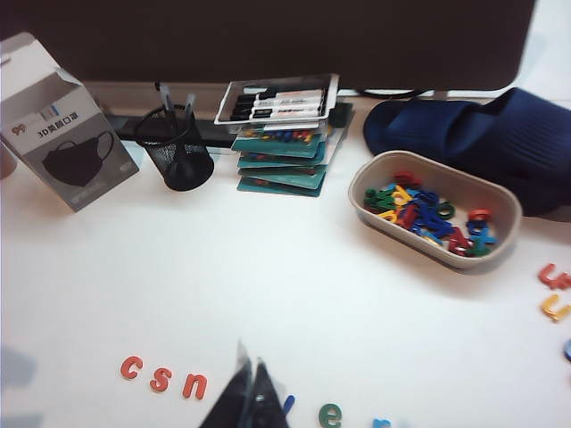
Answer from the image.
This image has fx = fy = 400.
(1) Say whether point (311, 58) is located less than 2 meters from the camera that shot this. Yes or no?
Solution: Yes
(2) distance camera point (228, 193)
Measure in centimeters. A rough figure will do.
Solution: 61 centimeters
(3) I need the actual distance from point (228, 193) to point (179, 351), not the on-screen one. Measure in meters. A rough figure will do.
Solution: 0.24 meters
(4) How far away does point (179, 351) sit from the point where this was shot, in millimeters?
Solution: 469 millimeters
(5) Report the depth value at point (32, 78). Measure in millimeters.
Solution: 599 millimeters
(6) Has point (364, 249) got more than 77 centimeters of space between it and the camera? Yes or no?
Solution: No
